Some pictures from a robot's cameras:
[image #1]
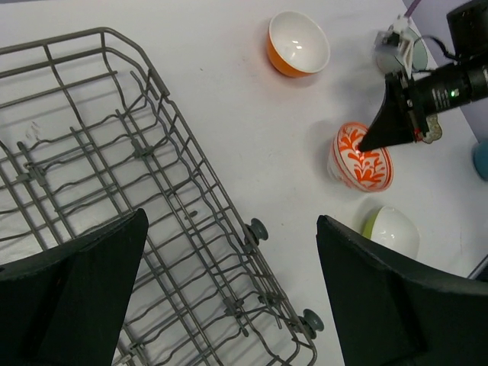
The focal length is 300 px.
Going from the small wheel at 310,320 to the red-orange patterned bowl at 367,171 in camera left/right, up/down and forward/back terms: 122 millimetres right, 172 millimetres up and 142 millimetres forward.
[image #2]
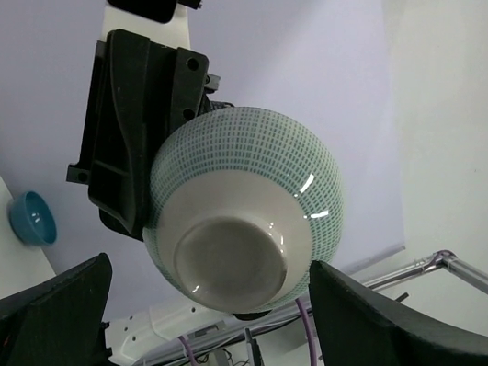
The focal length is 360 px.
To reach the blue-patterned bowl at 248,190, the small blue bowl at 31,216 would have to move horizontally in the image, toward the right.
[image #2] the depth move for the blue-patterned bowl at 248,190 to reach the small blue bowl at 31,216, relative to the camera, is farther
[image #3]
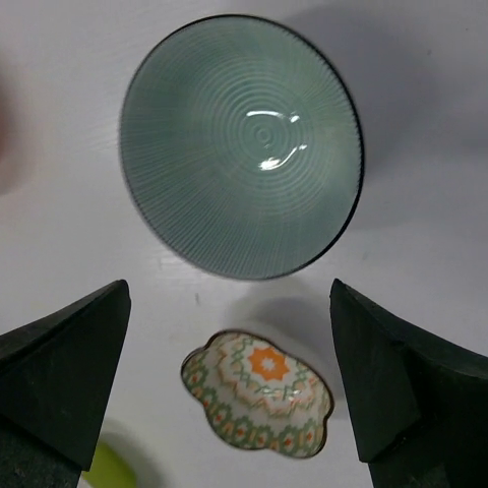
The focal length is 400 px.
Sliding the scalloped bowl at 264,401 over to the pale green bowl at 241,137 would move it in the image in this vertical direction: up.
